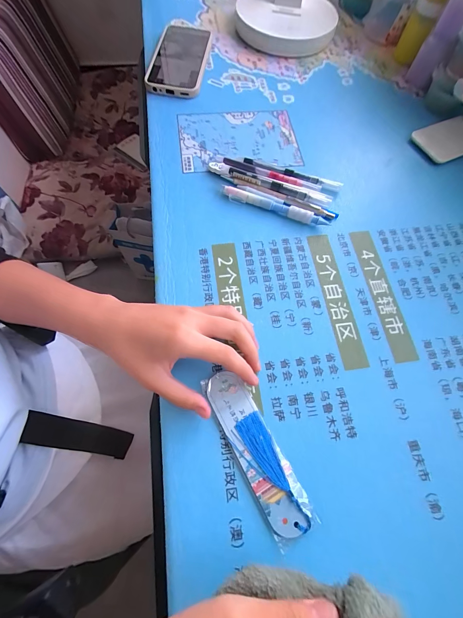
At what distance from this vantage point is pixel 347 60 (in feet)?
1.569

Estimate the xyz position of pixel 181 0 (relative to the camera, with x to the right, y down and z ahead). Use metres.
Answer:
(-0.092, -0.567, 0.494)

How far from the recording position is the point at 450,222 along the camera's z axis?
0.338m

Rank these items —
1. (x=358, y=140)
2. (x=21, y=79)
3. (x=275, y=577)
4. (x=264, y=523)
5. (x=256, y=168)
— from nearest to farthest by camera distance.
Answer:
1. (x=275, y=577)
2. (x=264, y=523)
3. (x=256, y=168)
4. (x=358, y=140)
5. (x=21, y=79)

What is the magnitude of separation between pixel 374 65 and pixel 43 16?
57.28 inches

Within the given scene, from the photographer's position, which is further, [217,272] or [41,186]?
[41,186]

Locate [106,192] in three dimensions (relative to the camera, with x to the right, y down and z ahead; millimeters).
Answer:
(-524, -488, 1124)

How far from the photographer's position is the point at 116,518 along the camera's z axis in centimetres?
36.6

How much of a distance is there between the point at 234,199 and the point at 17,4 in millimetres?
1386

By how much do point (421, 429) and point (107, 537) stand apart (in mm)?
419

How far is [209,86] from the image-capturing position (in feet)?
1.374

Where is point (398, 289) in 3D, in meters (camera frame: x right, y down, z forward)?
(0.187, -0.022, 0.300)

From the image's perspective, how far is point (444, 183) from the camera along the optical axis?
0.364 meters

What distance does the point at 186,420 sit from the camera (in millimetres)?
240

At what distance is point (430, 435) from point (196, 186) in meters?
0.366

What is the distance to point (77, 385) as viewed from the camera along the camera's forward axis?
342 millimetres

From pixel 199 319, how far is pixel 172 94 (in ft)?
1.209

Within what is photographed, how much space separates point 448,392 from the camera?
0.259 m

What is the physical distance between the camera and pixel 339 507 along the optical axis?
21.7 cm

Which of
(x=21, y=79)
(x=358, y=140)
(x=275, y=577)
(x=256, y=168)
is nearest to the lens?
(x=275, y=577)

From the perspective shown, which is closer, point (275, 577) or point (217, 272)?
point (275, 577)

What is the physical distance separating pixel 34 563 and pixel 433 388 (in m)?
0.489

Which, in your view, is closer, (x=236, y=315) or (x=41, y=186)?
(x=236, y=315)
